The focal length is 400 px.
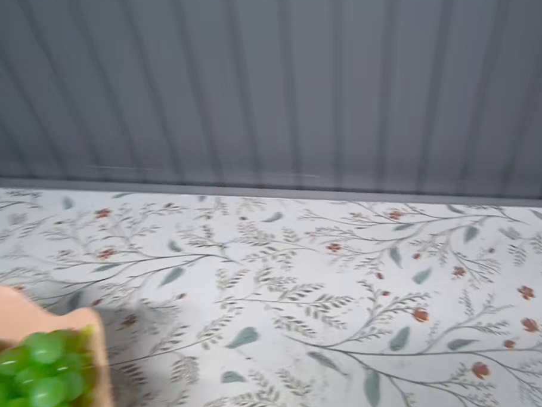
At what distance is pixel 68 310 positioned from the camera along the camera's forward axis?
1.461 ft

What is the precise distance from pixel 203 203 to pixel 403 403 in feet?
1.142

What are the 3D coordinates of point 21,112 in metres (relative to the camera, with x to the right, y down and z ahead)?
(-0.312, -0.104, 0.615)

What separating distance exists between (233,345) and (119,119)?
0.339 metres

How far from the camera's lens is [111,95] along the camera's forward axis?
567 mm

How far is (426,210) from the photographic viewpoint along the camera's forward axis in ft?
1.586

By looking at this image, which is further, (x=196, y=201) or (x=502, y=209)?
(x=196, y=201)

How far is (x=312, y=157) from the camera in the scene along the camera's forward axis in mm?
549

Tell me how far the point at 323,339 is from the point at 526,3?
1.223ft

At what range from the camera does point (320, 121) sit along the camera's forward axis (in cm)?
51.7

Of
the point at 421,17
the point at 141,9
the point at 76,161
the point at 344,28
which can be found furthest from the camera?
the point at 76,161

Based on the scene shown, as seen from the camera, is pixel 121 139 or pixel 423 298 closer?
pixel 423 298

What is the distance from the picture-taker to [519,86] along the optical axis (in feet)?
1.404

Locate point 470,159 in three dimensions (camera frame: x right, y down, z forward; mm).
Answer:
(260, -55, 493)

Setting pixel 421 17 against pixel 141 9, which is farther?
pixel 141 9

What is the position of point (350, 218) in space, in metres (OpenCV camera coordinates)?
(0.101, 0.018, 0.490)

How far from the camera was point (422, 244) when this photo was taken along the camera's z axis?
440mm

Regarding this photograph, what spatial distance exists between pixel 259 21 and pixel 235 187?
8.53 inches

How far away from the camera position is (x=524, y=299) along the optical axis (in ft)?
1.183

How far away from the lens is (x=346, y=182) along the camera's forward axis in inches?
22.04

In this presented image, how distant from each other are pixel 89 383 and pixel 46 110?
0.401 meters

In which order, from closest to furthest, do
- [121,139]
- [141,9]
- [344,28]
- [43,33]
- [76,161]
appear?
[344,28], [141,9], [43,33], [121,139], [76,161]

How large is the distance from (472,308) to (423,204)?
16.1 cm
